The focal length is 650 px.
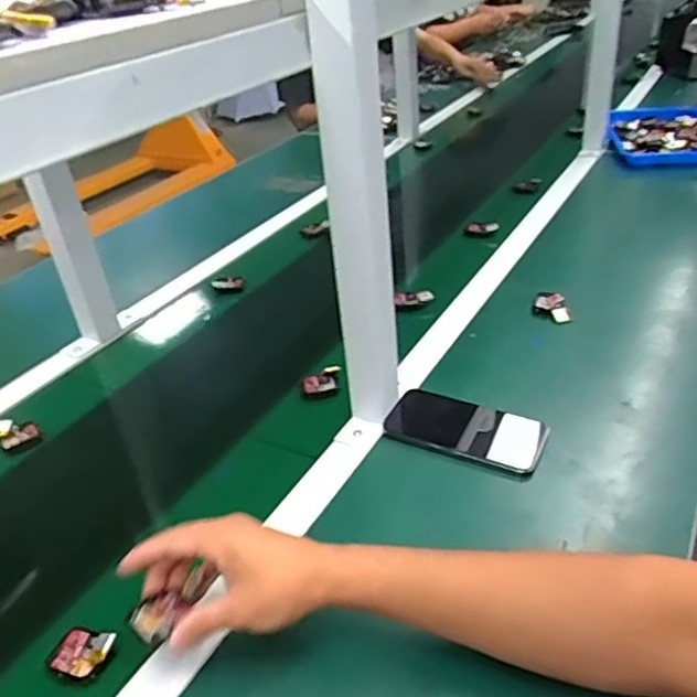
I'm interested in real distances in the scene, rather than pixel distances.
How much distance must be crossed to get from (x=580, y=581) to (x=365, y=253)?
1.075ft

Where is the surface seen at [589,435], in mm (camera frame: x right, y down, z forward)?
(235, 84, 634)

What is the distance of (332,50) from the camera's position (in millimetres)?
495

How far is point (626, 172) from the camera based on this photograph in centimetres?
114.9

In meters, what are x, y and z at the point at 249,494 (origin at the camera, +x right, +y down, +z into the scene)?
(-0.100, 0.148, 0.660)

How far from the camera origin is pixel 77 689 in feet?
1.561

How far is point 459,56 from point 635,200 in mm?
758

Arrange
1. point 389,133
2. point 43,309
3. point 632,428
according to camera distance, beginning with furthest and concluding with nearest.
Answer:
point 389,133, point 43,309, point 632,428

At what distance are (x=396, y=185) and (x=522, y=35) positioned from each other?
2.976ft

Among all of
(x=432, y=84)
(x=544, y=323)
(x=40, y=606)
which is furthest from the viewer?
(x=432, y=84)

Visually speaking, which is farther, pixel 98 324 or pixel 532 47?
pixel 532 47

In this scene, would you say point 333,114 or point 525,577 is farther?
point 333,114

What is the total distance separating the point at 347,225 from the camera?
1.920 ft

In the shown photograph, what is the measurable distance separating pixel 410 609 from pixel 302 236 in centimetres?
76.6

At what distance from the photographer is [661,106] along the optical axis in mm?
1355

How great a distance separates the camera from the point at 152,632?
0.453 m

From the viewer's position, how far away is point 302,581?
1.438ft

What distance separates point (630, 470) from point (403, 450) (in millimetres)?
213

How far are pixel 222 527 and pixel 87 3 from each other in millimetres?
358

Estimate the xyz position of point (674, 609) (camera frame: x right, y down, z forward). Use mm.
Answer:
(196, 157, 391)

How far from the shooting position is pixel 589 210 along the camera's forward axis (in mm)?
1112

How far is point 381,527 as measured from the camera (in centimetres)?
63.0

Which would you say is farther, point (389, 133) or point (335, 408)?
point (389, 133)
